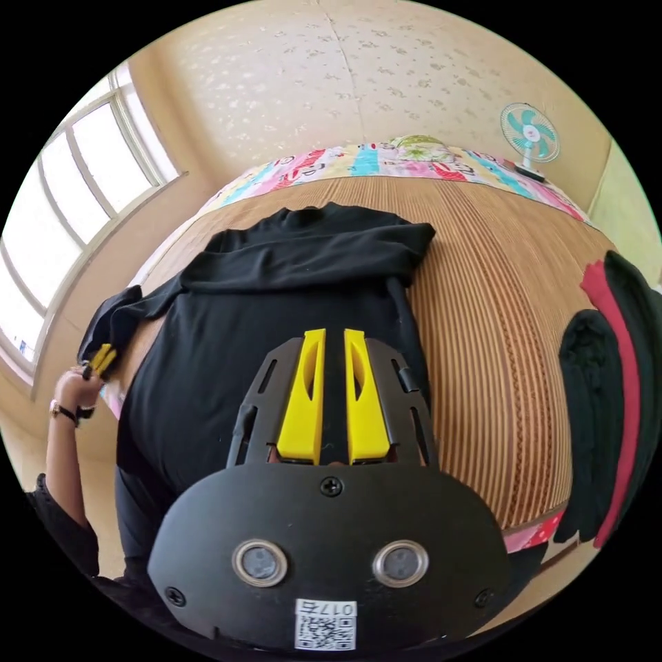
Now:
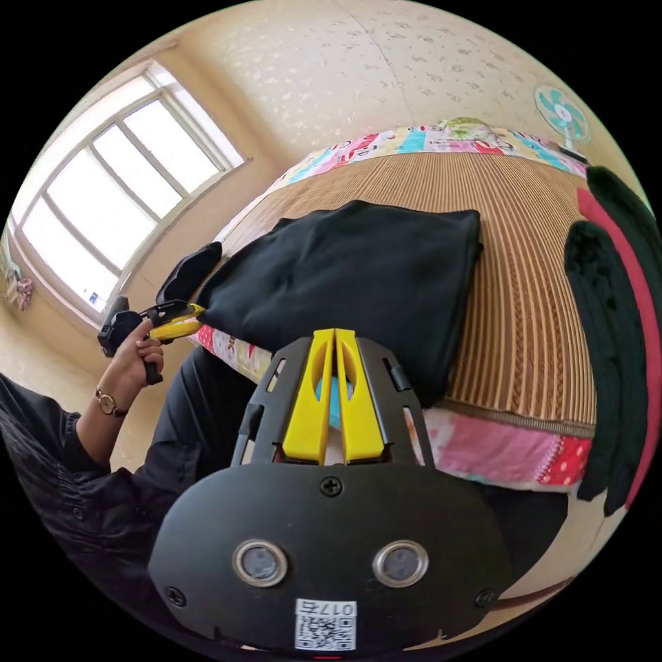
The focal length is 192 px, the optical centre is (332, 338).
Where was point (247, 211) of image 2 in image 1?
[177, 236]
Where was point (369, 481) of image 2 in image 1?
on the gripper
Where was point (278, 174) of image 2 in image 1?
[213, 191]
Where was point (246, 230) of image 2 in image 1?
[173, 263]
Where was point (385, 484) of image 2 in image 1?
on the gripper
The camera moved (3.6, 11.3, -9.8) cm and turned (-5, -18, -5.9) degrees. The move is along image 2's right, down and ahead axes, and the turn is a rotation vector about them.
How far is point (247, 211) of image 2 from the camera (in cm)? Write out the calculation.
Match in image 1: (177, 236)
Lens distortion: too large to triangulate
Depth by eye ≈ 89.1 cm
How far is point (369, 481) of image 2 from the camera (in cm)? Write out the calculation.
Match in image 1: it moves with the camera, so can't triangulate
Depth by eye ≈ 4.7 cm
